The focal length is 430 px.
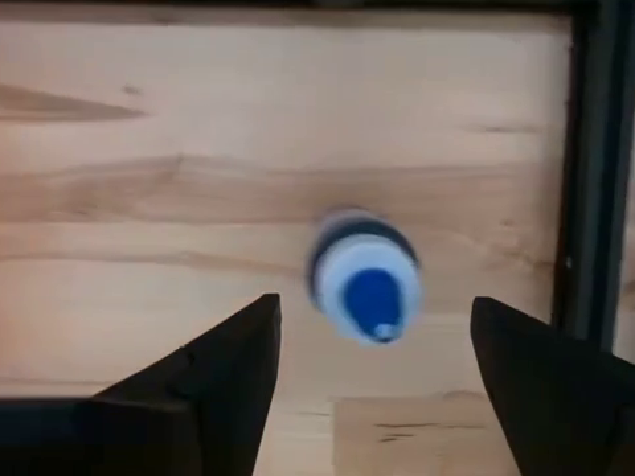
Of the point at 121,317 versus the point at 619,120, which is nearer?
the point at 619,120

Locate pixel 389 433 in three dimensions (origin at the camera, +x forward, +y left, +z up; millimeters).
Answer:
(216, -37, -99)

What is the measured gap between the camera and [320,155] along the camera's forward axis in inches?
7.86

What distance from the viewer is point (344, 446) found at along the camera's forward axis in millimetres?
218

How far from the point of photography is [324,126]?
19.8 centimetres

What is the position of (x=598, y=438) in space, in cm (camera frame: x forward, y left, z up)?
(6.0, -4.1, -2.9)

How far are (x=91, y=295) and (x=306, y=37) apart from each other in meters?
0.157

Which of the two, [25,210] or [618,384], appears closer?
[618,384]

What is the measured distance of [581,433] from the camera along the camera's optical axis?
0.063m

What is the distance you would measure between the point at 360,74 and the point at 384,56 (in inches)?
0.53

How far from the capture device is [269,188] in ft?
0.663

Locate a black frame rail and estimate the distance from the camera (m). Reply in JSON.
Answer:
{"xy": [595, 198], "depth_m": 0.184}

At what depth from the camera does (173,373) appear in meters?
0.068

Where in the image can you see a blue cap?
(364,286)

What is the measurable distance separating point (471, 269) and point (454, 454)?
97mm

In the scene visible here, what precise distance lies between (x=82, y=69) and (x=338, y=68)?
0.114m

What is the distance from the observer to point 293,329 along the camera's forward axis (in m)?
0.211

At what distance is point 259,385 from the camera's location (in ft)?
0.286
